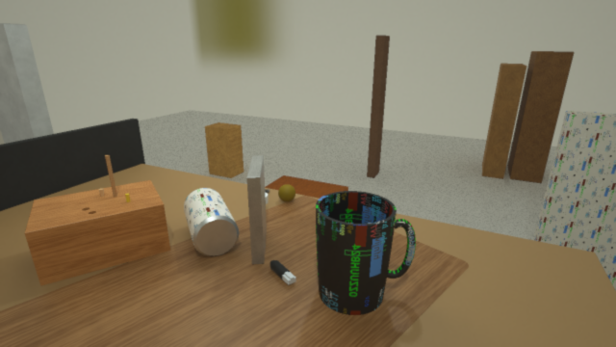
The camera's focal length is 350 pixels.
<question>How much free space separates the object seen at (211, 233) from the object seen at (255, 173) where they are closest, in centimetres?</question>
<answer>2 cm.</answer>
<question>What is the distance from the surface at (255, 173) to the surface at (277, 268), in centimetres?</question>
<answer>13 cm.</answer>
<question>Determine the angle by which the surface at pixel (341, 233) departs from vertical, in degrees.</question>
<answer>1°.</answer>
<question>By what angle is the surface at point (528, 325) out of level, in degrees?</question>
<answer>0°.</answer>
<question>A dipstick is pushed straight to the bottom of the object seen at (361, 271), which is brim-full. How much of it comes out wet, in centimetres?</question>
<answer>11 cm.</answer>
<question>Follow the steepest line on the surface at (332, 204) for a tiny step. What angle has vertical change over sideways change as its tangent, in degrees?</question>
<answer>89°.</answer>
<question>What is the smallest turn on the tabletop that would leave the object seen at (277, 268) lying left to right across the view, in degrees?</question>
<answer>54°.</answer>
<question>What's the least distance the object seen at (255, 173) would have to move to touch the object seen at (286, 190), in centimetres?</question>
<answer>11 cm.</answer>
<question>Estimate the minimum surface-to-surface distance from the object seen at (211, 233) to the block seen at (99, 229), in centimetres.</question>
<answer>3 cm.</answer>
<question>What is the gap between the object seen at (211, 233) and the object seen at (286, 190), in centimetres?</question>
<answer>12 cm.</answer>
